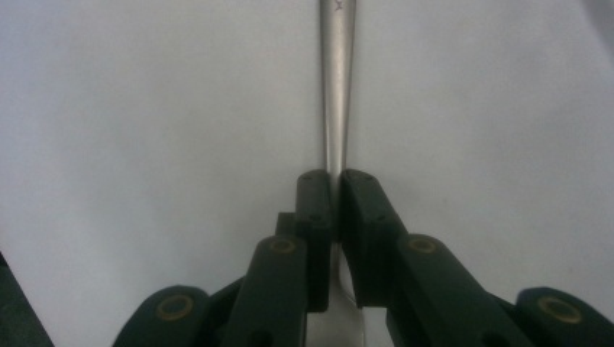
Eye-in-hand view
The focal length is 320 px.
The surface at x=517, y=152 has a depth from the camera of 10.6 centimeters.
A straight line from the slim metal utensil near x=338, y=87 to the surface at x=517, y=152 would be 6.5 centimeters long.
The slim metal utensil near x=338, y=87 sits 10.0 centimeters from the camera.
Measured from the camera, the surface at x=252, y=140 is 11.2 centimeters away.
